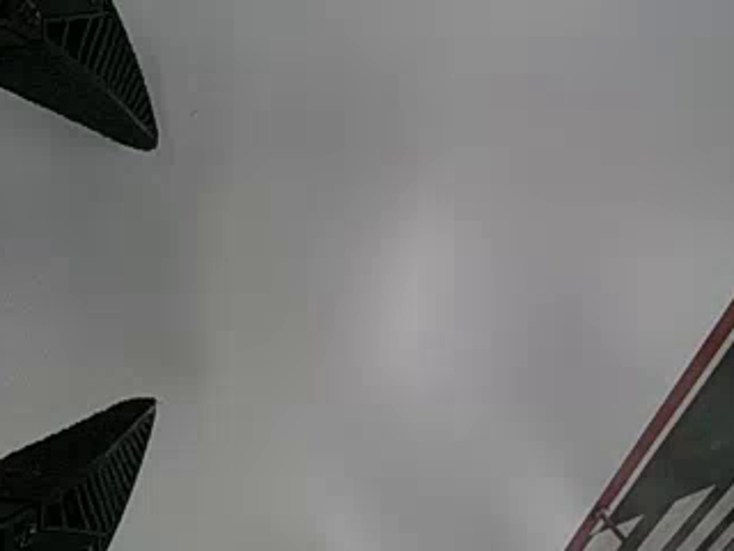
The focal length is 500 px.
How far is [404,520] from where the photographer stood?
0.429m

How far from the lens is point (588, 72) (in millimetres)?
258

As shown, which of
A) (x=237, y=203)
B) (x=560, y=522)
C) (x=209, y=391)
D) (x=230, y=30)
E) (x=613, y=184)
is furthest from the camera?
(x=560, y=522)

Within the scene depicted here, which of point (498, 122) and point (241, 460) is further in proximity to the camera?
point (241, 460)

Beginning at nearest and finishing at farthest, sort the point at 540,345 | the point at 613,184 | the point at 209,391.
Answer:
the point at 209,391 → the point at 613,184 → the point at 540,345

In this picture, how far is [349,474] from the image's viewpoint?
35.5cm

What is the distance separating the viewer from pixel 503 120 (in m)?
0.250

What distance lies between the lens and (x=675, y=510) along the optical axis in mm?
3880

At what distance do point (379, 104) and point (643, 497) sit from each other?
13.219 feet

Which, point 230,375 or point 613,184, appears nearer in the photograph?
point 230,375

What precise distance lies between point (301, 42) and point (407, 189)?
0.284ft

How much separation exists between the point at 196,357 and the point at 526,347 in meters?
0.237

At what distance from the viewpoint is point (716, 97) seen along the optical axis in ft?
1.026

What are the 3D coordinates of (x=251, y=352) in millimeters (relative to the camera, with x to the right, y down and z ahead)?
(-61, 40, 259)

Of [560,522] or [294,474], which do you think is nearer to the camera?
[294,474]

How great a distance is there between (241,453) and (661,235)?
0.328 meters

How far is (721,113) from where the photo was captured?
32.2 centimetres

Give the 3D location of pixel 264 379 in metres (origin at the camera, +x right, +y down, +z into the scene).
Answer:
(-0.056, 0.058, 0.273)

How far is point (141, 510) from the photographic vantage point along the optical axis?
285mm

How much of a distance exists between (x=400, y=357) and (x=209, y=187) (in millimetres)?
163

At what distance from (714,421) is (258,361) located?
3.829 metres

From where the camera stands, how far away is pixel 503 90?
0.241 metres

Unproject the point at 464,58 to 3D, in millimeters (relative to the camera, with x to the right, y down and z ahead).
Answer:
(43, -97, 222)
